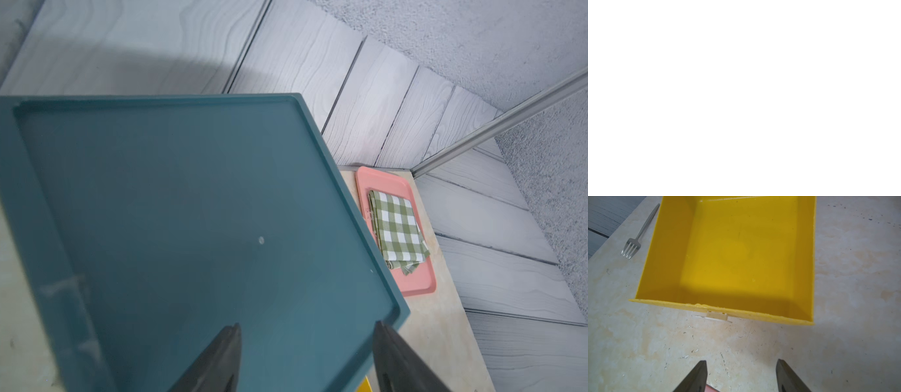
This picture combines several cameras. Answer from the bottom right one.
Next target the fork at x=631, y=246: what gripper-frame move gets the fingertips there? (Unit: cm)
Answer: 32.8 cm to the left, then 7.4 cm up, then 28.6 cm forward
